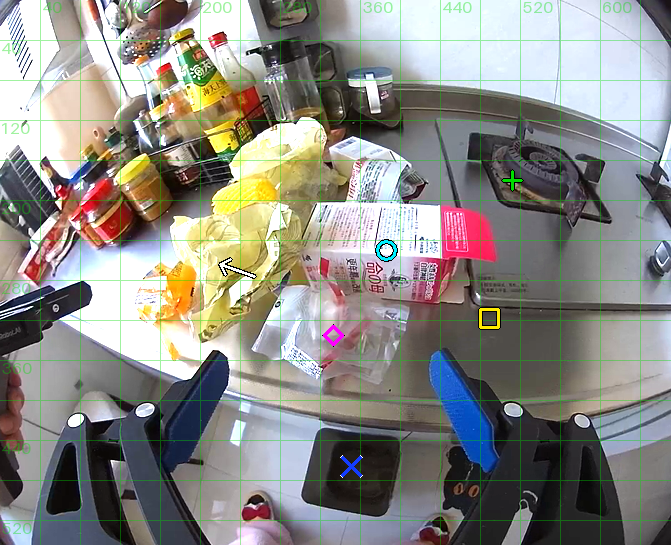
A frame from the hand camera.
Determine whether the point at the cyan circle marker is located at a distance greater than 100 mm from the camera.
yes
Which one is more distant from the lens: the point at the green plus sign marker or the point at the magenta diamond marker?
point at the green plus sign marker
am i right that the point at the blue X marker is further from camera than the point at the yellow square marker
yes
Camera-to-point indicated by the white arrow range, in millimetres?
201
